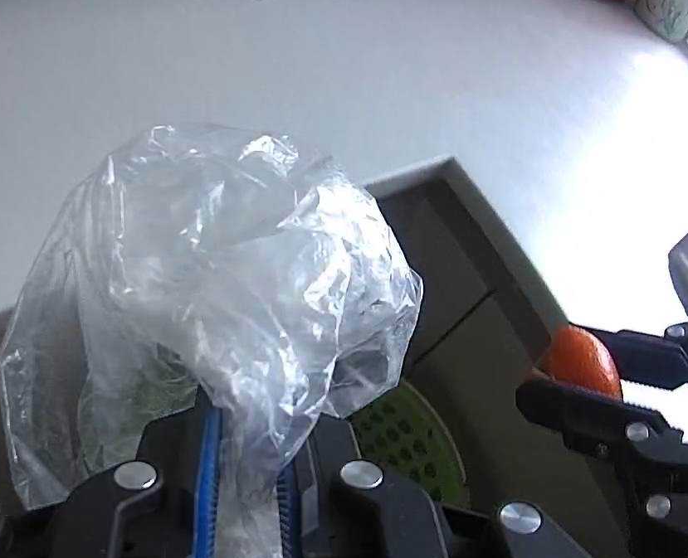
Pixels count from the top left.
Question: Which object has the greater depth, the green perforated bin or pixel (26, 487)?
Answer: the green perforated bin

